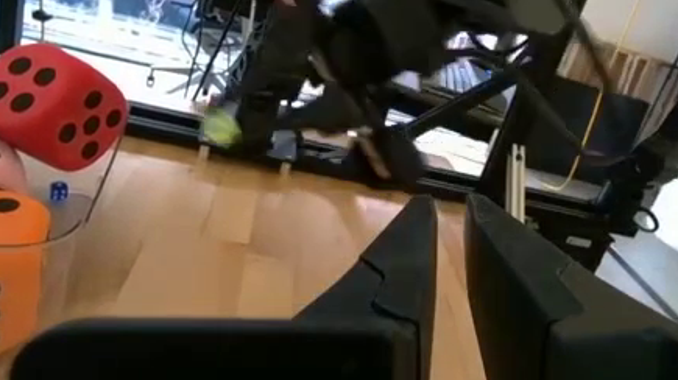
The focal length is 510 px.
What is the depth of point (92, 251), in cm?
44.5
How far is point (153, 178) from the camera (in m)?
0.58
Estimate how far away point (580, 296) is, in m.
0.06
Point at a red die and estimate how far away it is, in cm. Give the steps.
Position in the image: (45, 103)
Edge pixels: (23, 152), (75, 60)
Span in the image = √((75 − 23)² + (152 − 60)²) = 106 px
Actual span ≈ 8.2 cm
Depth = focal length × actual span ÷ span in the image = 510 × 8.2 ÷ 106 = 39.5 cm
